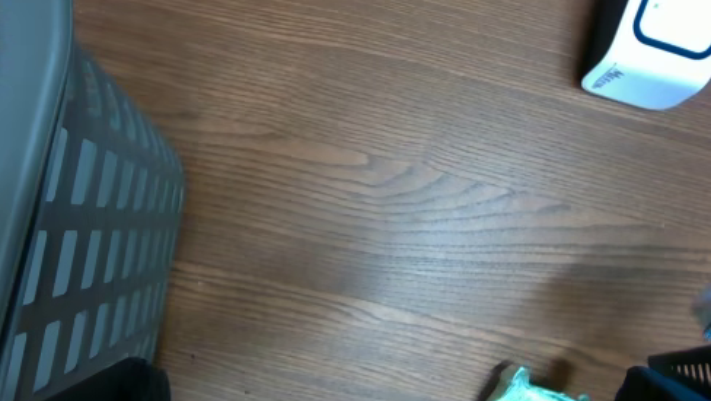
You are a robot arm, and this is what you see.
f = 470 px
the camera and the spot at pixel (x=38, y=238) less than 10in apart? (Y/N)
Y.
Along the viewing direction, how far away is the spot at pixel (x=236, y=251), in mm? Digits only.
401
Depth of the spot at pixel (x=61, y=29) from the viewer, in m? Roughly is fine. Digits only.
0.14
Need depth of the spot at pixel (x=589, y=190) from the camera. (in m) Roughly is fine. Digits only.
0.42
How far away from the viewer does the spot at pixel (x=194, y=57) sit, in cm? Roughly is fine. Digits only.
41
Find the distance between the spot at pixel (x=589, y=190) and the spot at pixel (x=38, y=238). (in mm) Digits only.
405
